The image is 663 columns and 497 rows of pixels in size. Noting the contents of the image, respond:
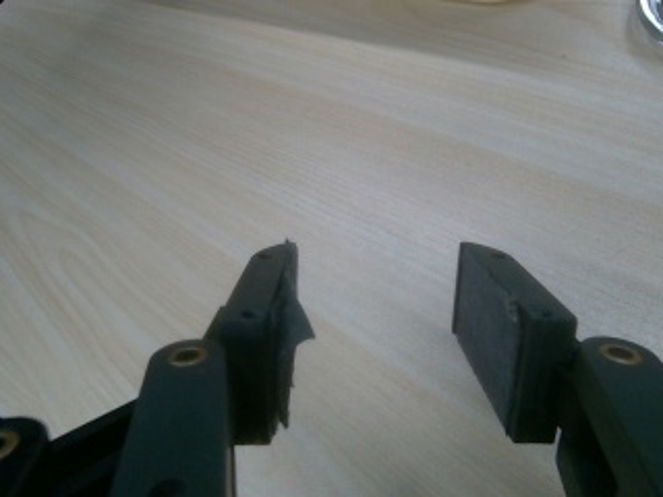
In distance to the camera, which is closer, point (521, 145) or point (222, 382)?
point (222, 382)

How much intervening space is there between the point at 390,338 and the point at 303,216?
6.1 cm

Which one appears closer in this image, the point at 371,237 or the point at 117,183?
the point at 371,237

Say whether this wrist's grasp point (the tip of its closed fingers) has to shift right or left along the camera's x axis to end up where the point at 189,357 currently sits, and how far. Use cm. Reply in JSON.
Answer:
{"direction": "left", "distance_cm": 3.2}

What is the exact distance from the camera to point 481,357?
90 millimetres

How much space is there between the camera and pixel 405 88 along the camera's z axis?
187 mm

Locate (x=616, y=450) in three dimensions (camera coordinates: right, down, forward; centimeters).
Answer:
(3.4, 2.4, 5.3)

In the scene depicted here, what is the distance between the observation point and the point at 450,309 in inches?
5.67

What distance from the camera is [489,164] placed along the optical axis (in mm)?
159

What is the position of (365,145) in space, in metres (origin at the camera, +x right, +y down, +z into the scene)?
(0.014, -0.042, 0.183)

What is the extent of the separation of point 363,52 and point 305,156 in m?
0.058

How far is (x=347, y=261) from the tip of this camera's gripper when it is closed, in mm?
53

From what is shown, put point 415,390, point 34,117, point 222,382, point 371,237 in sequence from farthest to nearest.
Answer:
point 34,117 → point 371,237 → point 415,390 → point 222,382

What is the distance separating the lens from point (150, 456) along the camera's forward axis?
0.050m

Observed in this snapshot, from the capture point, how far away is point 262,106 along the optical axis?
215 mm

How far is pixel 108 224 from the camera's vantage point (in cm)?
22.2

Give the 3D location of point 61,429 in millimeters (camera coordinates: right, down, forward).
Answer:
(-110, 74, 183)

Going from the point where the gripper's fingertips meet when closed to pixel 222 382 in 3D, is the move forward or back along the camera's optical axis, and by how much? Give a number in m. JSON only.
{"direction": "back", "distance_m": 0.049}

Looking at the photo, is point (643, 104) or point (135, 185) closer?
point (643, 104)

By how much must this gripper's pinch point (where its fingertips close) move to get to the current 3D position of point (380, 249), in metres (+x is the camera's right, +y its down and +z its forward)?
(0.007, -0.006, 0.050)

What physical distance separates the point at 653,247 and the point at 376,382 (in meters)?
0.092

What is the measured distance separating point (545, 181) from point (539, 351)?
0.313ft

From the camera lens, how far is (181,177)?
21.6 cm

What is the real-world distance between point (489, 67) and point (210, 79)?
142 mm

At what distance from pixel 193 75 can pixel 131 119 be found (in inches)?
1.68

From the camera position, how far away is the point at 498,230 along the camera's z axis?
148 millimetres

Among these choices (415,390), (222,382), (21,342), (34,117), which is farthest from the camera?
(34,117)
